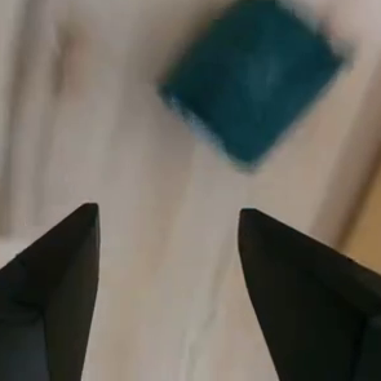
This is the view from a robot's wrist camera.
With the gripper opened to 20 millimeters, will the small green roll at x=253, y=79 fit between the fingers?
no
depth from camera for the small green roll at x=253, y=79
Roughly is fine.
approximately 6 inches
